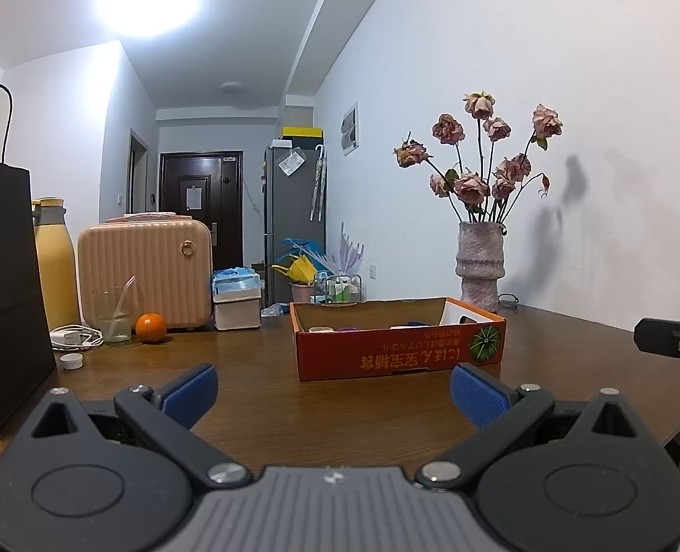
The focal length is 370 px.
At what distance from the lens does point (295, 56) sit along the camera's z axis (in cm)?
309.2

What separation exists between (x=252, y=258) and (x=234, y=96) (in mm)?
2219

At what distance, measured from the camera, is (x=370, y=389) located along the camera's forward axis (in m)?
0.46

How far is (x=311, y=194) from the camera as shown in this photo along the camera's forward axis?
3392 millimetres

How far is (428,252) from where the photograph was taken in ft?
5.37

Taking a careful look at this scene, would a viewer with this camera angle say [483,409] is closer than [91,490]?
No

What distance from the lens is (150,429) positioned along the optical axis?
0.07 m

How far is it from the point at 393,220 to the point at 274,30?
2080 millimetres

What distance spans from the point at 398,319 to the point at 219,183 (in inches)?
181.24

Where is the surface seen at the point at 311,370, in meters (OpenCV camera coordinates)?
(-0.039, 0.129, 0.489)

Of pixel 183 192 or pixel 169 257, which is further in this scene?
pixel 183 192

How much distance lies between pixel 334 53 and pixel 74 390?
323.8 centimetres

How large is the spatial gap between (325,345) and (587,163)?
0.80 metres

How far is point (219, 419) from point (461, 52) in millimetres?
1491

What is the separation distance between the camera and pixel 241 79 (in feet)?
11.71

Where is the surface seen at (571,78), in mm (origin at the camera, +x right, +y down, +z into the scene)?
(629, -535, 736)

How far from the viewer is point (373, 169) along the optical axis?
225.2 centimetres

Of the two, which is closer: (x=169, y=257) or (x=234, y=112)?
(x=169, y=257)

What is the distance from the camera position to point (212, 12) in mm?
2195

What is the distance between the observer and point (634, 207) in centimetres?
62.4

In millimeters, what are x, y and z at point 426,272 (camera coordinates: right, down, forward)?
(399, -18, 1655)

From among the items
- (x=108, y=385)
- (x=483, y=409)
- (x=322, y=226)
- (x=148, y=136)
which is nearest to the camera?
(x=483, y=409)

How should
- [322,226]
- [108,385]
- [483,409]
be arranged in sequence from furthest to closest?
[322,226] → [108,385] → [483,409]
